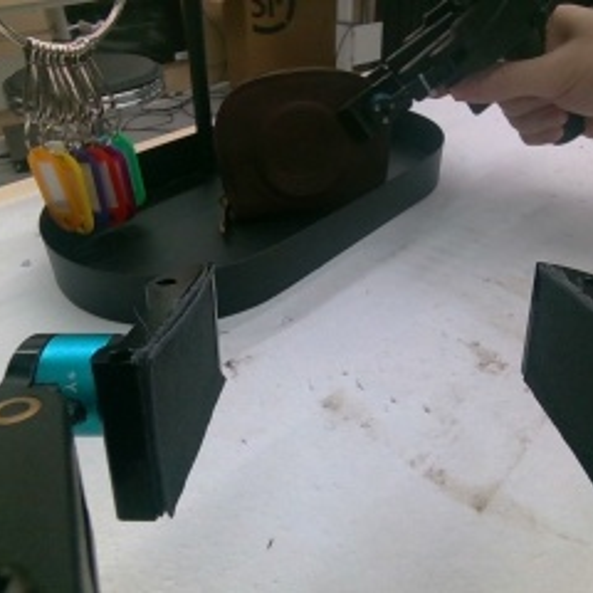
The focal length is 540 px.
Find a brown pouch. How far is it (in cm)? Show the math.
Location: (295, 164)
Endpoints: (290, 70), (311, 212)
Size in pixels = sqrt((311 - 290)^2 + (212 - 70)^2) = 144 px
Physical size ≈ 8.7 cm
Depth = focal length * physical size / size in pixels = 540 * 8.7 / 144 = 32.6 cm
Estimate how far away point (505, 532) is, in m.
0.179
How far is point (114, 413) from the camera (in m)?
0.075
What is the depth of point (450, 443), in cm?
20.9
